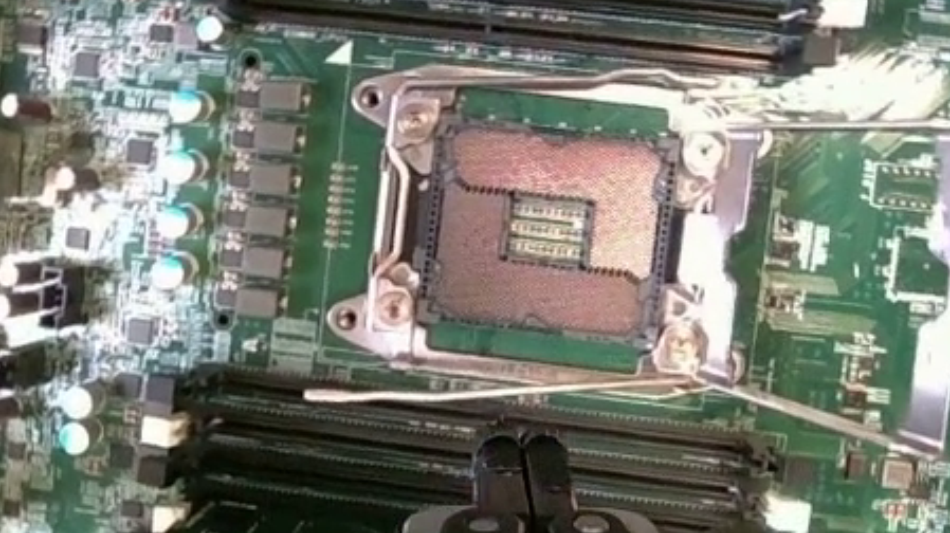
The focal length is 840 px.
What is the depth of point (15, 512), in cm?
21.9
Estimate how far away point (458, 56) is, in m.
0.21
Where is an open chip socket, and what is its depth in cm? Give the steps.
Position in the image: (546, 218)
Opposite edges: (428, 215), (666, 244)
Size in pixels = √((666 - 428)² + (244 - 215)²) = 240 px
Real size ≈ 5.8 cm
Distance from the camera = focal length × real size / size in pixels = 840 × 5.8 / 240 = 20.3 cm
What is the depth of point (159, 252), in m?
0.21
